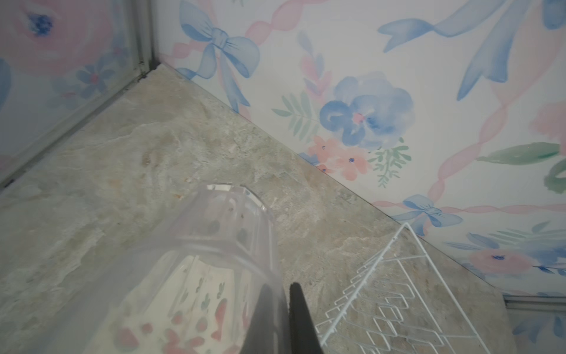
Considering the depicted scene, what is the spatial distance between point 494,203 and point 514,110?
21.4cm

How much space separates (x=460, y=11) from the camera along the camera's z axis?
22.7cm

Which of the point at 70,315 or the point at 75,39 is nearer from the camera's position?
the point at 70,315

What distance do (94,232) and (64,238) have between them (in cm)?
2.7

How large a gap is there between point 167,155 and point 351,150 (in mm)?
348

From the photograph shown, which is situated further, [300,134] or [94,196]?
[300,134]

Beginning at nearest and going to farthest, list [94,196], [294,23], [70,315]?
1. [70,315]
2. [94,196]
3. [294,23]

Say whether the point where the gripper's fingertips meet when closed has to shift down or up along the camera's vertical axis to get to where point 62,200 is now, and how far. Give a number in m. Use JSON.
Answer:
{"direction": "up", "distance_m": 0.030}

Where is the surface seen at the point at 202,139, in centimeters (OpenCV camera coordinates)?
(-13.7, -7.1, 35.7)

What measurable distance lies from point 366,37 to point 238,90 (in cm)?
23.7

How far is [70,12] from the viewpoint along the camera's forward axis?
24.9cm

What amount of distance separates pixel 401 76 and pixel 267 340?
0.35 meters

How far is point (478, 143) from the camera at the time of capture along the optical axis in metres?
0.33

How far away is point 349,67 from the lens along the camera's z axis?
30.3 cm

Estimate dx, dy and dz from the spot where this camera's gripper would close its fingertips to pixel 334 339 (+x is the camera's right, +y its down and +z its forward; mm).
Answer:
(94, 196, 238)

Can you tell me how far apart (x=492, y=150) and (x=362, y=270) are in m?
0.30

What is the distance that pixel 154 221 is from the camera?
0.28m

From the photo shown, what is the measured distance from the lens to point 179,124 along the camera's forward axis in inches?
13.72

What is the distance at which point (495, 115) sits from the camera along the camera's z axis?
290 millimetres

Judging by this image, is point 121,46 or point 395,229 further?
point 395,229

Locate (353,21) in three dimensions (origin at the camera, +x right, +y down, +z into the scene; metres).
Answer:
(0.099, -0.198, 0.262)

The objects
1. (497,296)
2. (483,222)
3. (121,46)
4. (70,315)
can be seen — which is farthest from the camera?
(497,296)

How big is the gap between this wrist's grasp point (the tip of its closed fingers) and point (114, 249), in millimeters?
259

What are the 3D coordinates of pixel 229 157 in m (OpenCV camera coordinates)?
(-0.091, -0.041, 0.368)

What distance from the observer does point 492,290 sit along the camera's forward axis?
1.980 feet

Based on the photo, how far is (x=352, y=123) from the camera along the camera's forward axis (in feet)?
1.22

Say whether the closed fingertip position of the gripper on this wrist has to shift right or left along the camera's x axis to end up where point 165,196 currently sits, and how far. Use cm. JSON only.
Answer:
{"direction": "left", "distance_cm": 16.9}
